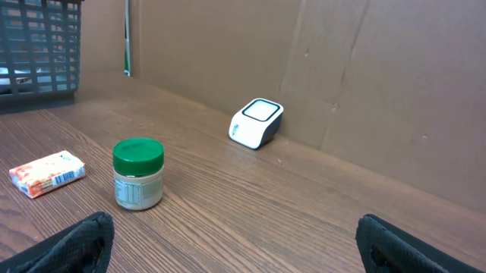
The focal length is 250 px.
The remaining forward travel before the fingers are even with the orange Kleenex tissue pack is 22.6 cm.
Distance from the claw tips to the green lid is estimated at 27.2 cm.
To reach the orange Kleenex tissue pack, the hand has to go left.
